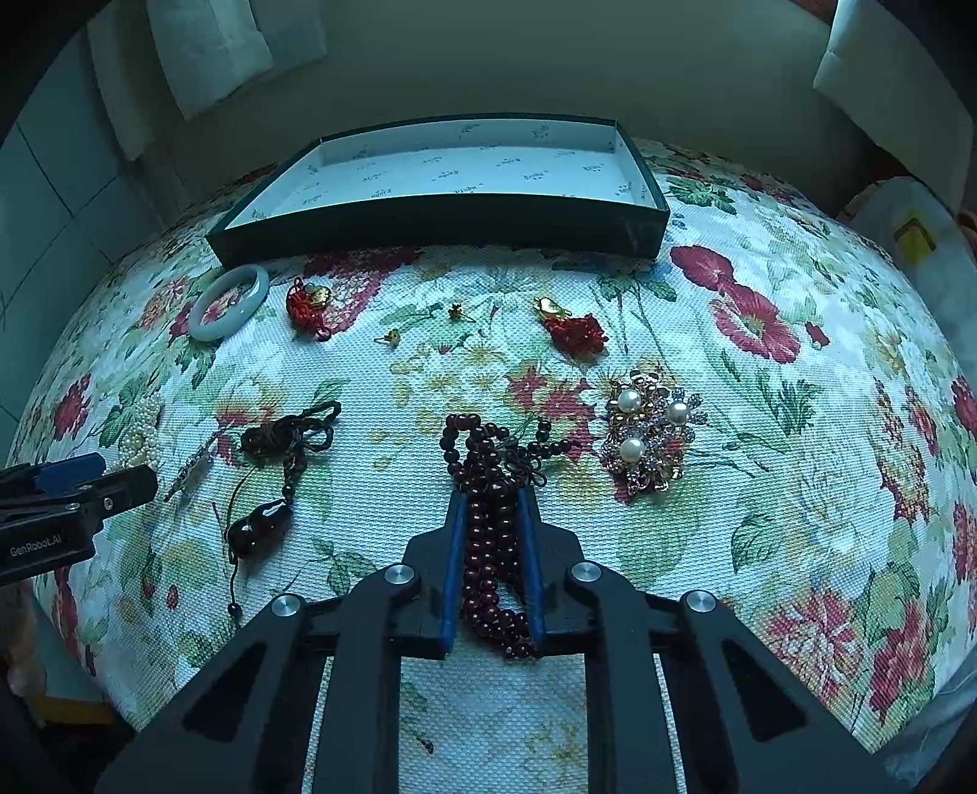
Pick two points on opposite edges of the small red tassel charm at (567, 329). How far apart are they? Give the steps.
True span ≈ 3.1 cm
Edge pixels: (540, 320), (604, 343)
Span in pixels = √((604 - 540)² + (343 - 320)²) = 68 px
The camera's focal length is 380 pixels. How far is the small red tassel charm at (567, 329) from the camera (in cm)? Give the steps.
Depth = focal length · true span / span in pixels = 380 · 3.1 / 68 = 17.3 cm
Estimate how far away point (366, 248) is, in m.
0.223
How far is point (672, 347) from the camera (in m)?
0.165
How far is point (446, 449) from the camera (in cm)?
13.8
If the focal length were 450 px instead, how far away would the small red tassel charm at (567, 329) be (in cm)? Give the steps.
Depth = focal length · true span / span in pixels = 450 · 3.1 / 68 = 20.5 cm
